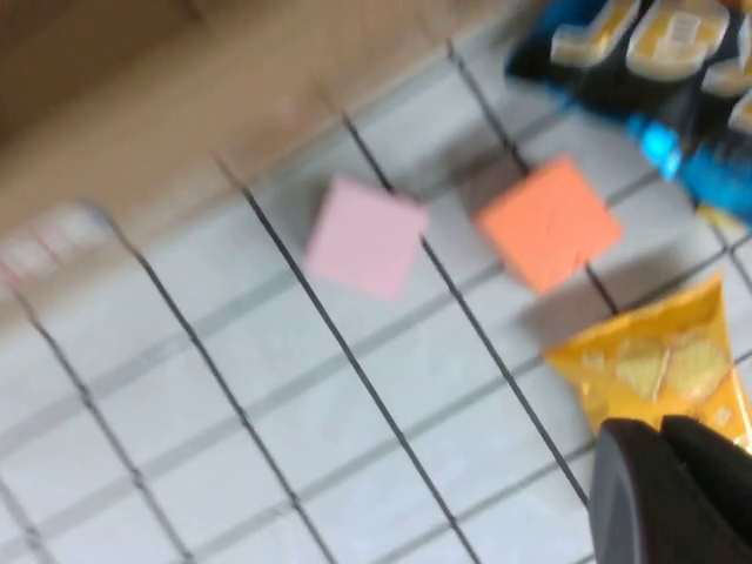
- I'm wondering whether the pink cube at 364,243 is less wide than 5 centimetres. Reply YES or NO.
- YES
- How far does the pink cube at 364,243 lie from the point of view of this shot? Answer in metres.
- It's roughly 0.240 metres from the lens.
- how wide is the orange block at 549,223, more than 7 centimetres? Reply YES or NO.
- NO
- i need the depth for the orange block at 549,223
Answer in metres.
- Close to 0.242 metres.
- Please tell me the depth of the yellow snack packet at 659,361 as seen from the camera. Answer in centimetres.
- Roughly 25.9 centimetres from the viewpoint.
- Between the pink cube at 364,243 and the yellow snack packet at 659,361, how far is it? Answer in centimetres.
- I'd say 11.6 centimetres.
